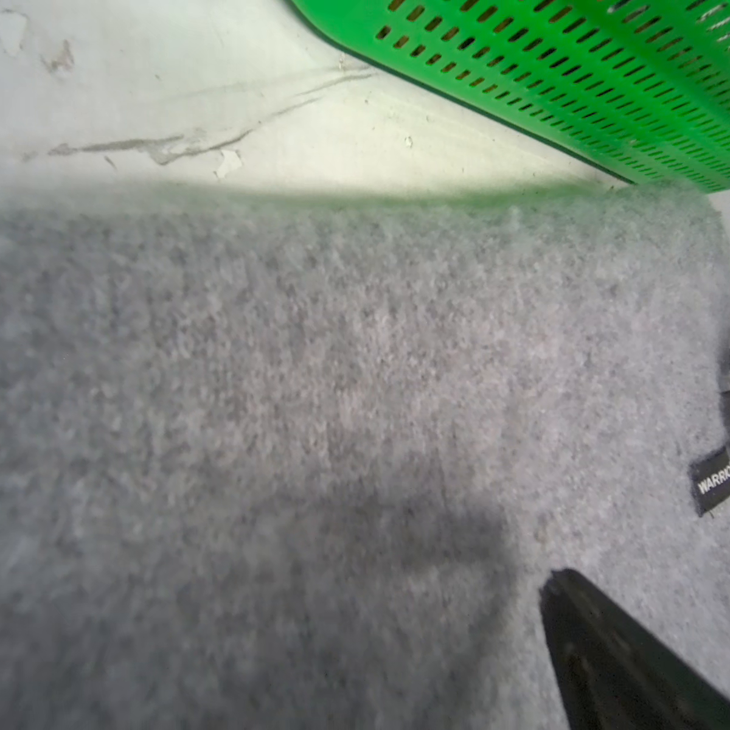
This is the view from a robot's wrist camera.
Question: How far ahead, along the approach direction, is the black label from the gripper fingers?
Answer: 0.077 meters.

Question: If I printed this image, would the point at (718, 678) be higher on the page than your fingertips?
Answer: No.

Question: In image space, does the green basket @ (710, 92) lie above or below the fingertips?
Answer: In the shot, the green basket @ (710, 92) is above the fingertips.

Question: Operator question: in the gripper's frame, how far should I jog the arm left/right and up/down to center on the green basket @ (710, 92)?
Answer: It's 0.133 meters right and 0.103 meters up.

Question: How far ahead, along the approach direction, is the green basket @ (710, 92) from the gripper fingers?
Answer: 0.117 meters.

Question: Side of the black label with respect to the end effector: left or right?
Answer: From what I can see, right.

